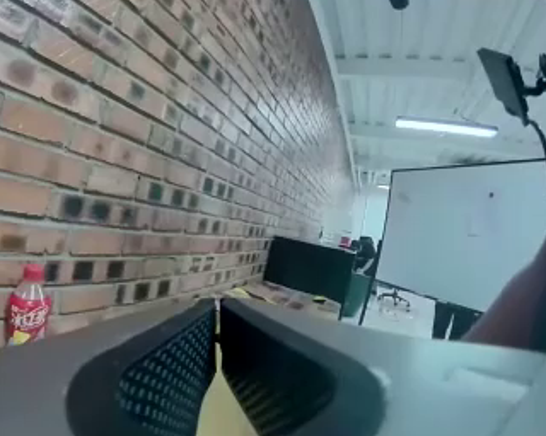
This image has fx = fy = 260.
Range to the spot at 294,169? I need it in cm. Around 136.4 cm.
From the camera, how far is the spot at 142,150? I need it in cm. Roughly 43.9 cm from the viewpoint.
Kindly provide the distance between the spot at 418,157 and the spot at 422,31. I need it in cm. Roughly 253.1 cm in a straight line.
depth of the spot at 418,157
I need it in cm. Approximately 394.2 cm.
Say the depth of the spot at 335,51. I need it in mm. Maybe 2193 mm.
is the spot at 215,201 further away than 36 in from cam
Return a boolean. False
